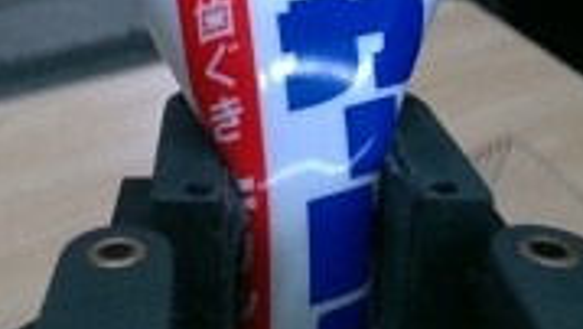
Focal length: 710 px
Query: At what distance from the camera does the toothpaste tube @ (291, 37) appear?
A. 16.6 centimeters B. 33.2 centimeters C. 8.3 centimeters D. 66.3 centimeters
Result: C
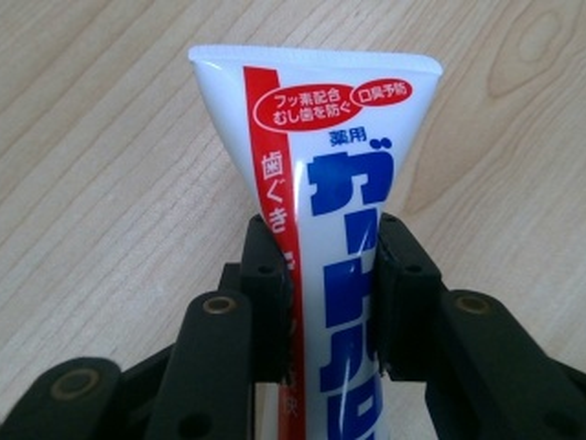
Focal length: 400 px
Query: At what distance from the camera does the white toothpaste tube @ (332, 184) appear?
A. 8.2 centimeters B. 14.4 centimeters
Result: A
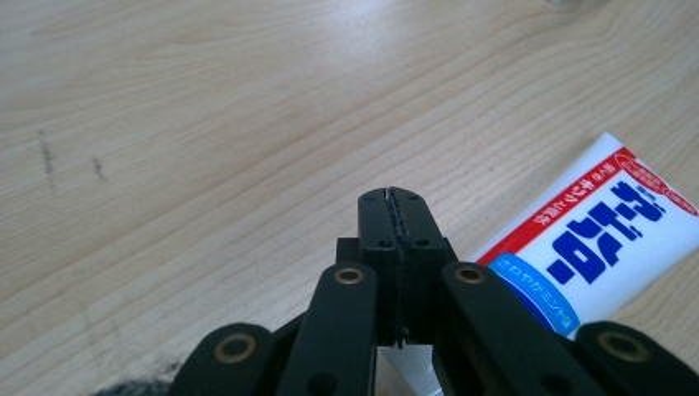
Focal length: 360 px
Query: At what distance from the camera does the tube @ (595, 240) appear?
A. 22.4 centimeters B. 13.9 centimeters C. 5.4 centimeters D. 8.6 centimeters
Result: B
